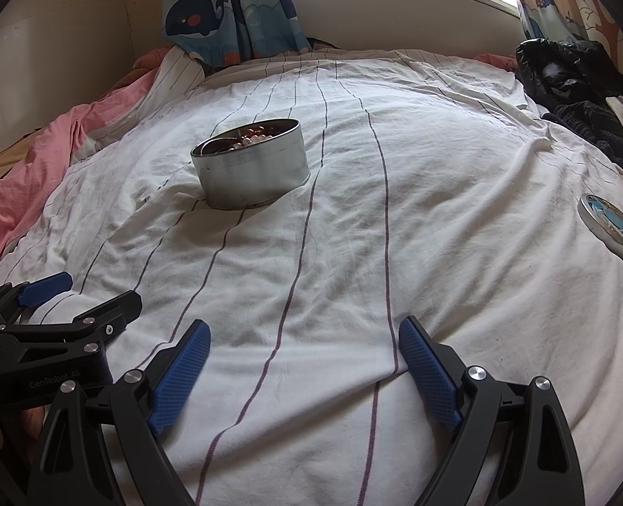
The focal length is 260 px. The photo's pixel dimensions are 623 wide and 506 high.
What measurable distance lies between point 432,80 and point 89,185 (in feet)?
2.601

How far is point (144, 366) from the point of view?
9.1cm

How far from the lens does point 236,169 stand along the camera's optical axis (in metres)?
0.175

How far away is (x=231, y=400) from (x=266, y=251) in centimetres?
9.3

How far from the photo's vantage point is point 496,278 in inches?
4.45

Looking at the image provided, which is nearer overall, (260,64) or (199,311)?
(199,311)

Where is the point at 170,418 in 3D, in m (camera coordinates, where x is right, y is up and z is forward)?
(-0.046, -0.055, 0.064)

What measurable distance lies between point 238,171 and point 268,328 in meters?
0.115

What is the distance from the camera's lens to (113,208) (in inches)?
7.82

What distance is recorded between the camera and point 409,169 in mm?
188

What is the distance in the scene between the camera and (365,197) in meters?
0.177

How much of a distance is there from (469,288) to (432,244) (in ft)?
0.122

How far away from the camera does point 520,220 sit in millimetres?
138

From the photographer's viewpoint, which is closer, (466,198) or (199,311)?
(199,311)

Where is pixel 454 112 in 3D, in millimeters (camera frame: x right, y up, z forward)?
(218, 212, 307)

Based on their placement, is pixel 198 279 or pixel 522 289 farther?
pixel 198 279

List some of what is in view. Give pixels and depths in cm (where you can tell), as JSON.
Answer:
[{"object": "black bag", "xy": [573, 84]}, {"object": "round silver tin", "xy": [253, 165], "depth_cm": 17.6}, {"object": "white striped bedsheet", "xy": [388, 223], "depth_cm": 16.1}, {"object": "pink blanket", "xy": [51, 156]}]

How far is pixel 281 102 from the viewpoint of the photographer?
1.454ft
